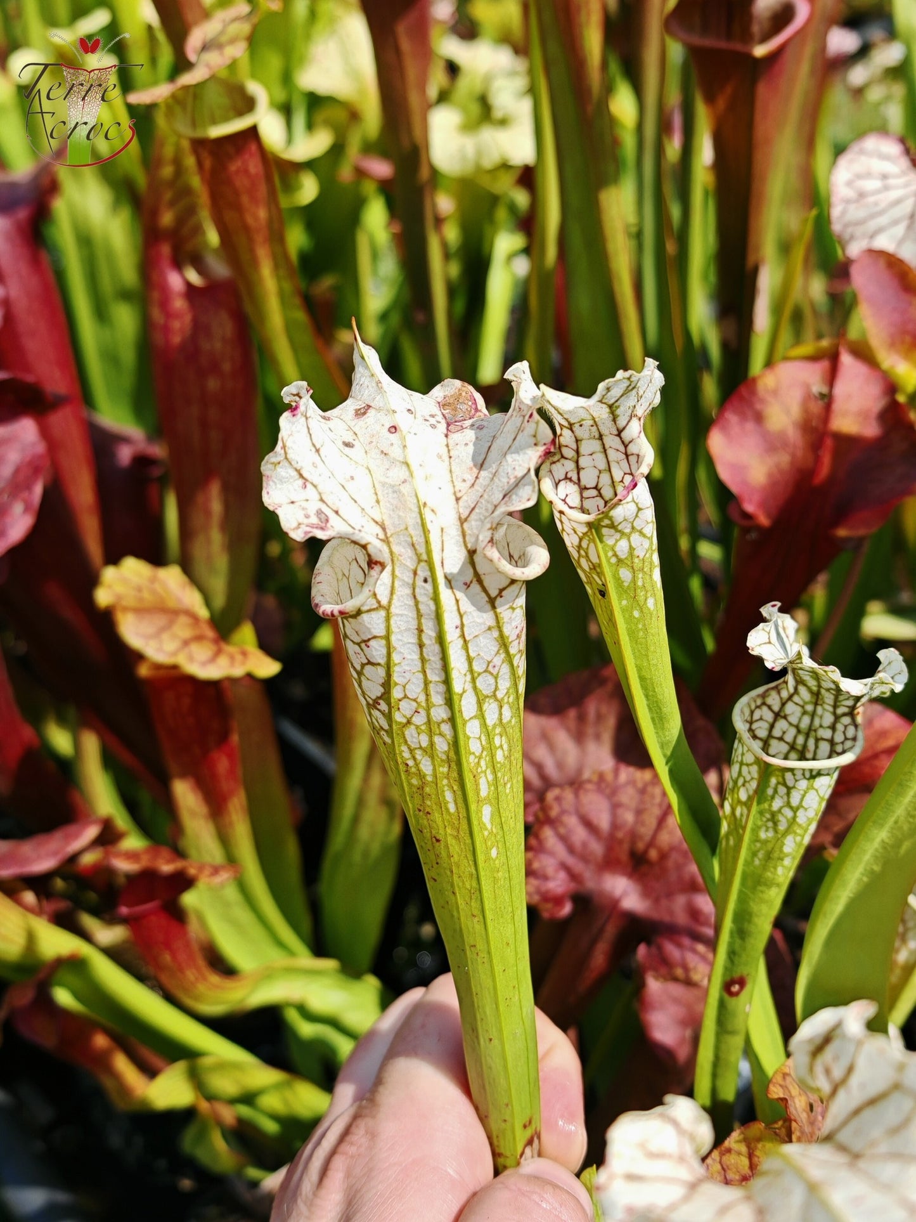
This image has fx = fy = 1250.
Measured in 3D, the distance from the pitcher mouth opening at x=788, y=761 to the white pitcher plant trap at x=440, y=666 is 8.0 centimeters.
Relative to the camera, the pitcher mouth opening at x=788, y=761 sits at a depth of 27.2 centimeters.
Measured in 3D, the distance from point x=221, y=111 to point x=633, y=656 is 21.4 centimeters.
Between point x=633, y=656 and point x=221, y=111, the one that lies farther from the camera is point x=221, y=111.
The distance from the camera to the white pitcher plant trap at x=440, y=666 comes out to 25.8 centimeters.
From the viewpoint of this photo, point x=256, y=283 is 39.2 centimeters away.
